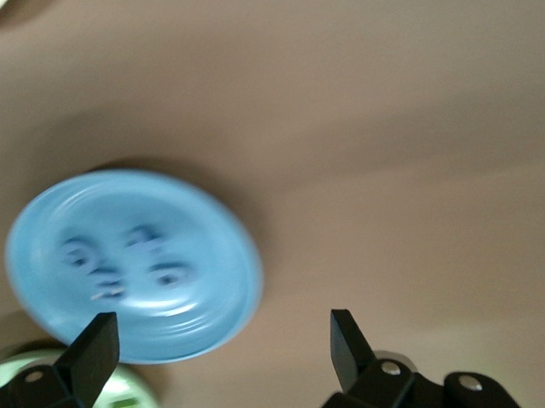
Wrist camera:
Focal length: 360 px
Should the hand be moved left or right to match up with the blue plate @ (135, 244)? In the photo, the blue plate @ (135, 244) is found to the left of the gripper.
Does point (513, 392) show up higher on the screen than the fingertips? No.
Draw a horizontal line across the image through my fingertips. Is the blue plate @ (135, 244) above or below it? The blue plate @ (135, 244) appears above the fingertips in the image.
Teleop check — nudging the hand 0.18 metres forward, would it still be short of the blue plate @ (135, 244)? no
